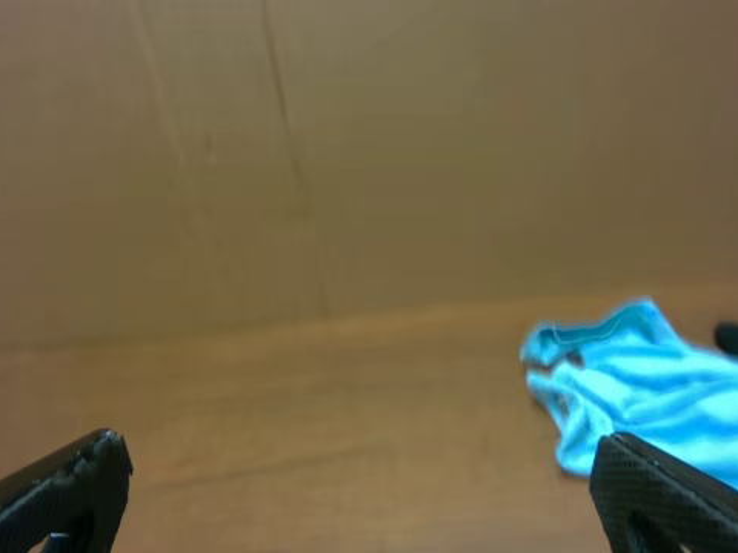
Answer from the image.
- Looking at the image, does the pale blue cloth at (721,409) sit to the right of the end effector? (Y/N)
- Y
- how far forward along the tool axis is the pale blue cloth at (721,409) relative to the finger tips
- 217 mm
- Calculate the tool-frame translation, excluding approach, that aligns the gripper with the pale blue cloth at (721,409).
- right by 263 mm, down by 168 mm
